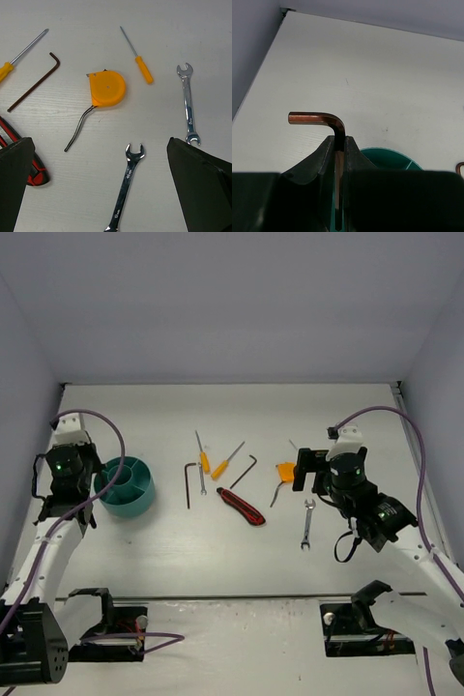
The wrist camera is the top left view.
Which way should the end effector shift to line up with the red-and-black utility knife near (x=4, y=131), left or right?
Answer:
Left.
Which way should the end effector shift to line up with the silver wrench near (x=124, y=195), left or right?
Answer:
Right.
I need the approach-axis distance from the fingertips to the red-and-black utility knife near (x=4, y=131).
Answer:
0.127 meters.
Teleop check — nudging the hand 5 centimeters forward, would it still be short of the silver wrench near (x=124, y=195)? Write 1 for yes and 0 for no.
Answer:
0
